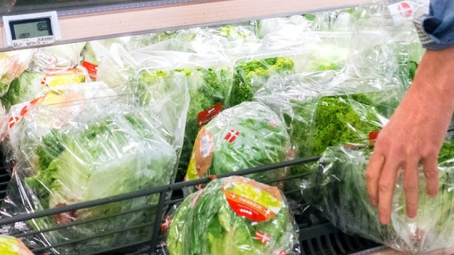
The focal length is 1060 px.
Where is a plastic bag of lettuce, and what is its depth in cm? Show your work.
Position in the image: (86, 169)
Opposite edges: (54, 95), (122, 245)
Size in the image = sqrt((122 - 54)**2 + (245 - 95)**2) = 165 px
Actual size ~ 26.3 cm
Distance = focal length * actual size / size in the image = 1060 * 26.3 / 165 = 169.0 cm
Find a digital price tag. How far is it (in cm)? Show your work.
Position in the image: (30, 30)
Opposite edges: (4, 33), (58, 27)
Size in the image = sqrt((58 - 4)**2 + (33 - 27)**2) = 54 px
Actual size ~ 8.4 cm
Distance = focal length * actual size / size in the image = 1060 * 8.4 / 54 = 164.9 cm
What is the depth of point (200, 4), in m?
1.77
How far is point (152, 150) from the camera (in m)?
1.70
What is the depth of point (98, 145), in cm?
166.6
